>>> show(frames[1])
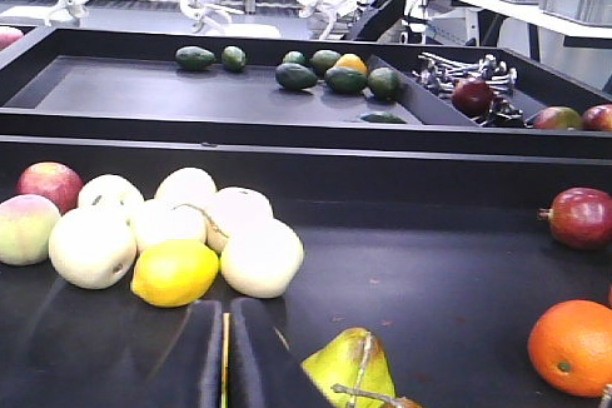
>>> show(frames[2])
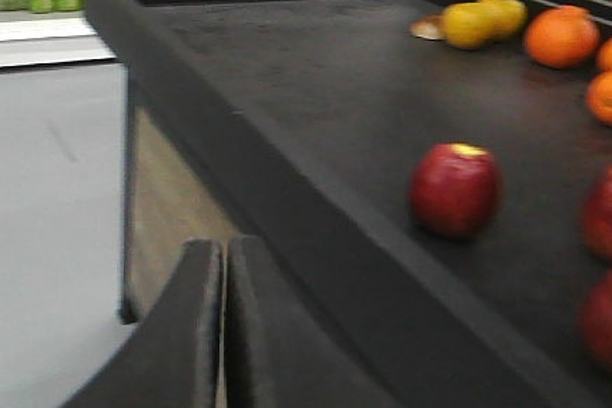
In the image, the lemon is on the right.
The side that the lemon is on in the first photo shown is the left.
